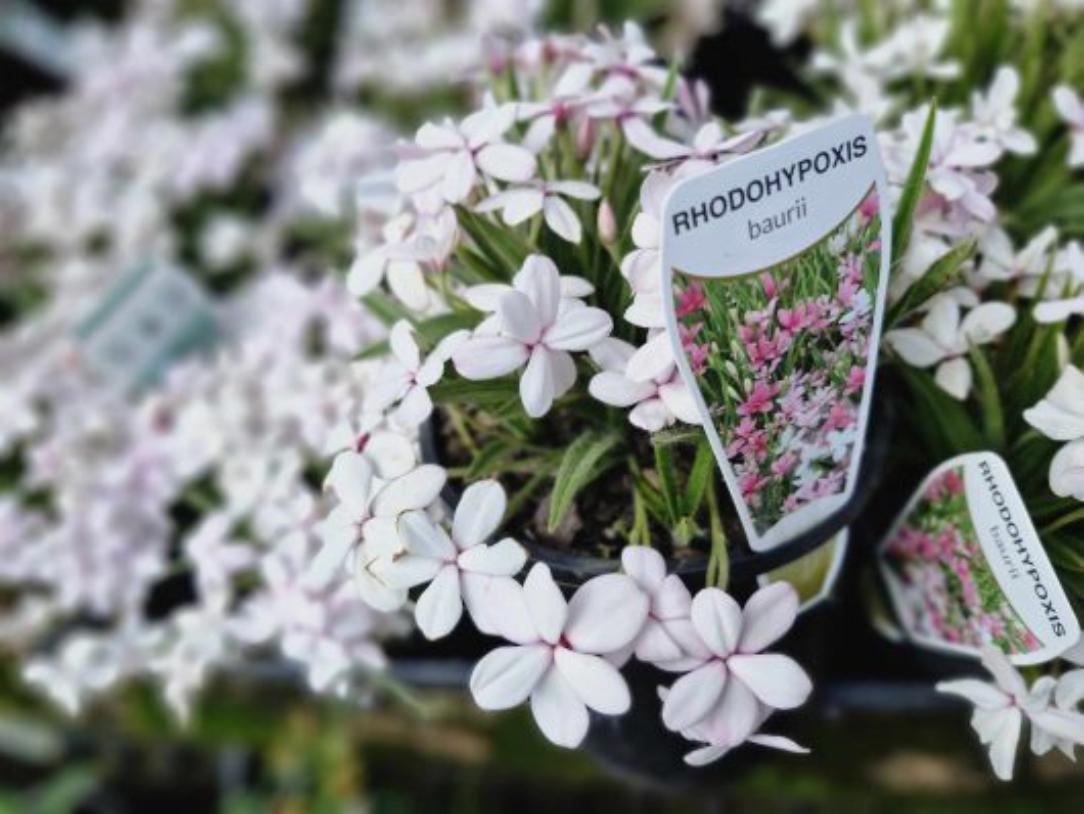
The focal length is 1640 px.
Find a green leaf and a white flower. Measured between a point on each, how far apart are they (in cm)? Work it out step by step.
Green leaf: at (913, 189), depth ≈ 35.1 cm
White flower: at (559, 651), depth ≈ 31.9 cm
Gap in the image plane ≈ 12.1 cm
Depth gap = 35.1 - 31.9 = 3.2 cm
Straight-line distance = √(gap in the image plane² + depth gap²) = √(12.1² + 3.2²) = 12.5 cm
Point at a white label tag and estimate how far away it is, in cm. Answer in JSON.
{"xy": [782, 318], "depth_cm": 32.5}
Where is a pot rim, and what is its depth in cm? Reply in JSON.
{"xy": [696, 563], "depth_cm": 35.1}
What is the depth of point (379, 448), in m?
0.358
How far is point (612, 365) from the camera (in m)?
0.341
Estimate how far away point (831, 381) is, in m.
0.340
